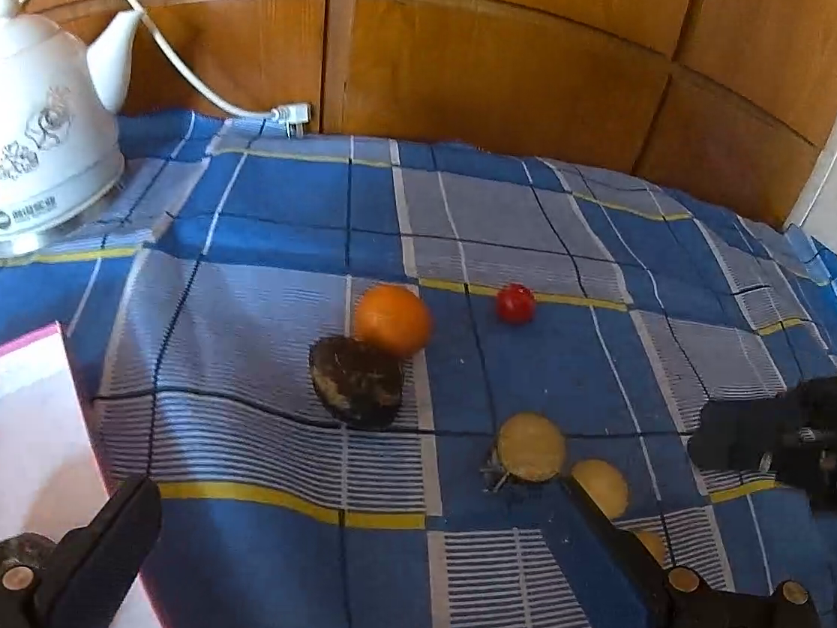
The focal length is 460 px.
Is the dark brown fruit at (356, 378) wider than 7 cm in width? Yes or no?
no

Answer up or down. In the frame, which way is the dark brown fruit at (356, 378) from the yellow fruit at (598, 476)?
up

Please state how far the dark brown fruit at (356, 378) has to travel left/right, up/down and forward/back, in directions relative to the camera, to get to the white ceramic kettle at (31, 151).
22.0 cm left, then 14.6 cm up, then 3.8 cm forward

